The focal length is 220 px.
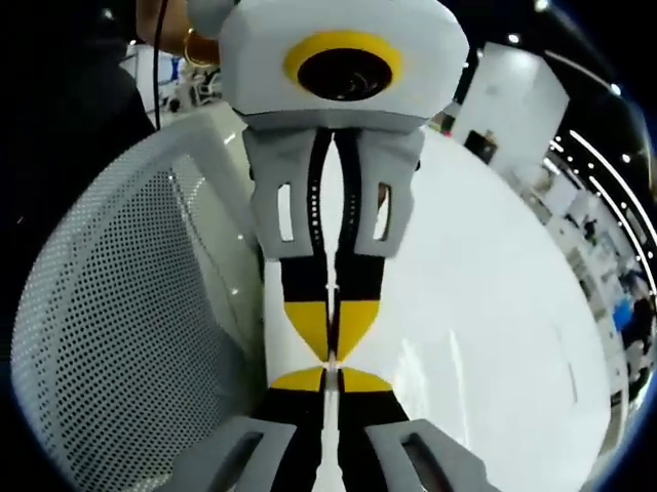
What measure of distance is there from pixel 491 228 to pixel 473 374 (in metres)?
0.392

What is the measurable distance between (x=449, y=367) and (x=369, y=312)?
0.541ft

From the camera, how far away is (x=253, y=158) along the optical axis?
0.082 m

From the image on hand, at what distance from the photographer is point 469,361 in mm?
202

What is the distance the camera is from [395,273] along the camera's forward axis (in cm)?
26.5

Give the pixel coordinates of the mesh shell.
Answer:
[114,328]

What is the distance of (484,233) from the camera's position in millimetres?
395

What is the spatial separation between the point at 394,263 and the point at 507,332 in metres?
0.220

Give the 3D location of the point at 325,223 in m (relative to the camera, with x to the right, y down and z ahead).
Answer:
(-0.004, -0.051, 0.294)

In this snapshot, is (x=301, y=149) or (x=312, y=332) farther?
(x=312, y=332)

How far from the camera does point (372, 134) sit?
0.080 metres

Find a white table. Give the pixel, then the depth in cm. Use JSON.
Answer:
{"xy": [493, 309], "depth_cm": 26.1}

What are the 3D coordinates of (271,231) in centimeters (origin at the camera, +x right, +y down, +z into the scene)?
(-2.7, -1.4, 9.8)

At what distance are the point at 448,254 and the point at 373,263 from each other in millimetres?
269

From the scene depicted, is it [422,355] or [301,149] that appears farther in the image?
[422,355]

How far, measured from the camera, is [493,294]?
0.281 meters

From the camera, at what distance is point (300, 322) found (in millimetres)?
113

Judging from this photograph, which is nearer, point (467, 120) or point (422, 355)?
point (422, 355)

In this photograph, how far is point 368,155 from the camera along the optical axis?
84 millimetres
